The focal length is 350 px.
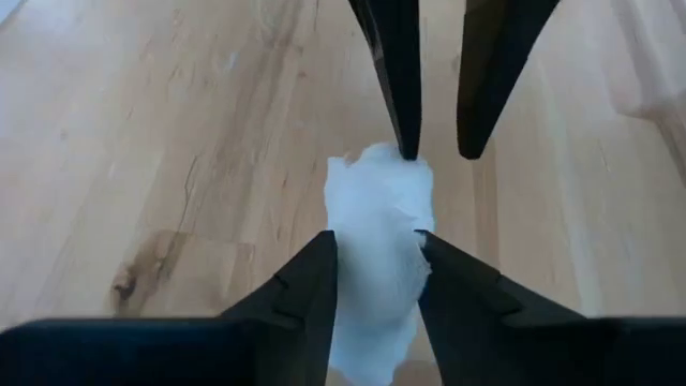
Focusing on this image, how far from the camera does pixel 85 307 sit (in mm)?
112

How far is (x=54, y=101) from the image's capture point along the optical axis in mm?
140

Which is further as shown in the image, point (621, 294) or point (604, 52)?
point (604, 52)

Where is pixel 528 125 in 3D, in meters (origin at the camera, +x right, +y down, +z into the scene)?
(0.097, -0.033, 0.178)

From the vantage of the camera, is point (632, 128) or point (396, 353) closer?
point (396, 353)

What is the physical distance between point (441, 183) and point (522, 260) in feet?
0.15

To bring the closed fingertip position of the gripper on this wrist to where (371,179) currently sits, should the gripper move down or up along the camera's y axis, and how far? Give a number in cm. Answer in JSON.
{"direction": "up", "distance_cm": 2.2}

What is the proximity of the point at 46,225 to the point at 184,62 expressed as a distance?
8.7cm

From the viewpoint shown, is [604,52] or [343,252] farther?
[604,52]

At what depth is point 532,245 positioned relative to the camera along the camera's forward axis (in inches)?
5.87

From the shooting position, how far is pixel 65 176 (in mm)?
128

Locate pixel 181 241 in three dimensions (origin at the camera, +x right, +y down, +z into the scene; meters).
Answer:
(-0.058, 0.019, 0.126)

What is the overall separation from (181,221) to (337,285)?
0.223ft

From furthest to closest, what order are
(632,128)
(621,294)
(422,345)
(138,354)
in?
(632,128), (621,294), (422,345), (138,354)

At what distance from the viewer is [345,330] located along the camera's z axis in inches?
3.90

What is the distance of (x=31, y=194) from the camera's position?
124 millimetres

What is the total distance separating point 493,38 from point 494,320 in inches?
3.38

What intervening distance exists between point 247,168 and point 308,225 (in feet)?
0.11

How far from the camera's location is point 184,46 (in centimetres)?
16.4

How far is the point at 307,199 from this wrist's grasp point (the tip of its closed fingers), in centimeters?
4.3

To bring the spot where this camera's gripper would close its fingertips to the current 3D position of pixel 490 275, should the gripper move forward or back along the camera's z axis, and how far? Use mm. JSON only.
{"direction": "back", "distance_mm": 35}

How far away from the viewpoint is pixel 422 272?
0.310 ft

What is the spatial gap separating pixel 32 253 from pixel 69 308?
2.4 cm

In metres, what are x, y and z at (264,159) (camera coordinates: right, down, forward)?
(-0.032, -0.013, 0.145)

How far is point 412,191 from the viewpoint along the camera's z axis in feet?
0.37

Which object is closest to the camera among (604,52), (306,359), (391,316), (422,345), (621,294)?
(306,359)

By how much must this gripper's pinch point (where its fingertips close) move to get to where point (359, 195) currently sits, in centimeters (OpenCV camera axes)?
(-0.5, -1.7, 0.3)
